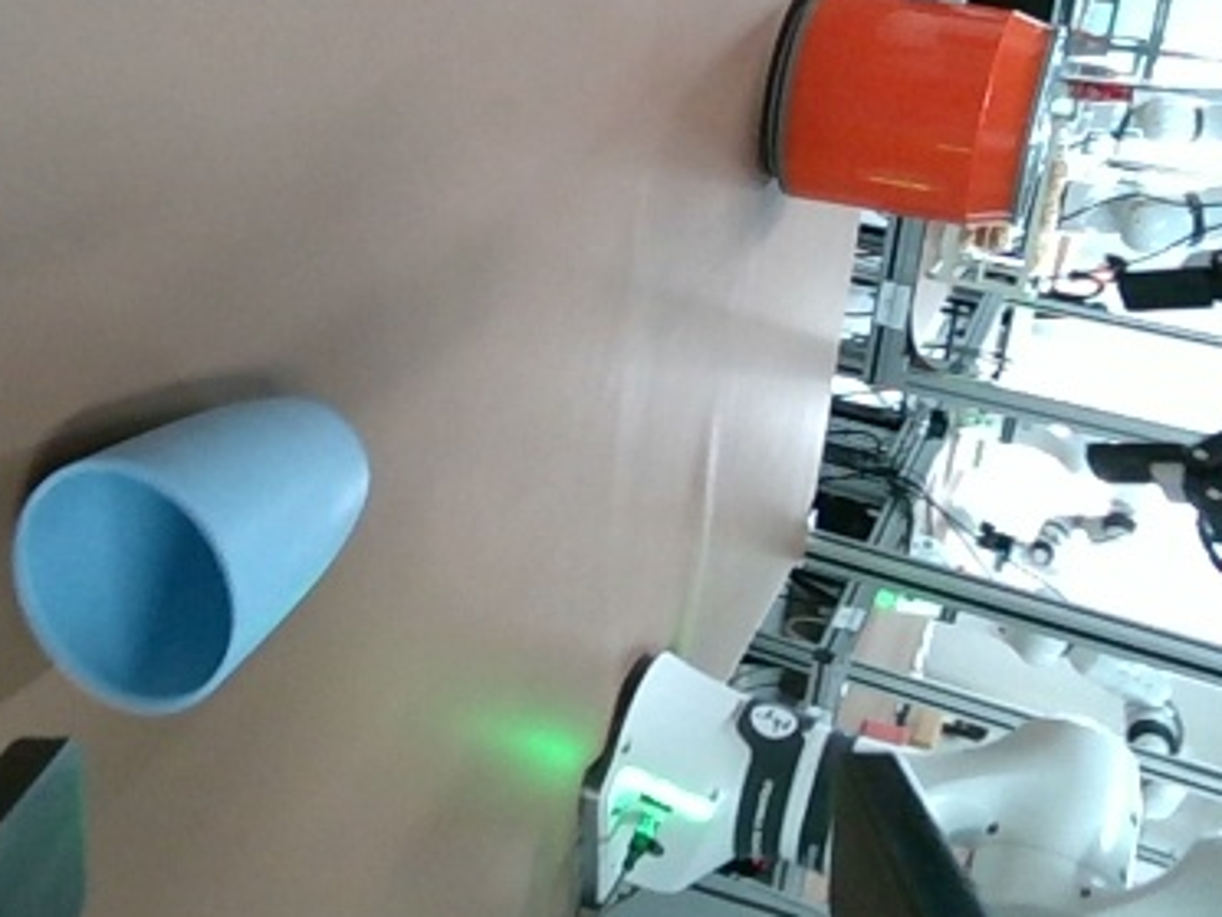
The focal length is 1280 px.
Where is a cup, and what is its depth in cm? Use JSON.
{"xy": [185, 573], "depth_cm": 41.9}
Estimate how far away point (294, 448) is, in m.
0.419
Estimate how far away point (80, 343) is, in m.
0.386
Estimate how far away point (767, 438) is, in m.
1.312
